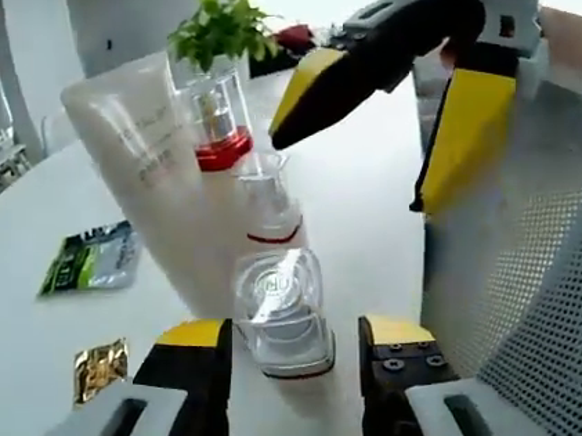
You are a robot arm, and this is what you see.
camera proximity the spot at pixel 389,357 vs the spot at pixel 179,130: The spot at pixel 389,357.
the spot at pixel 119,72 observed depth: 93 mm.
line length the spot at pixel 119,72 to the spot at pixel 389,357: 144 mm.
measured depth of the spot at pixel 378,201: 302 mm.
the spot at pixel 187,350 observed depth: 84 mm.
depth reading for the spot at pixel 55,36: 1496 mm.
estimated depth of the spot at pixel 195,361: 78 mm.
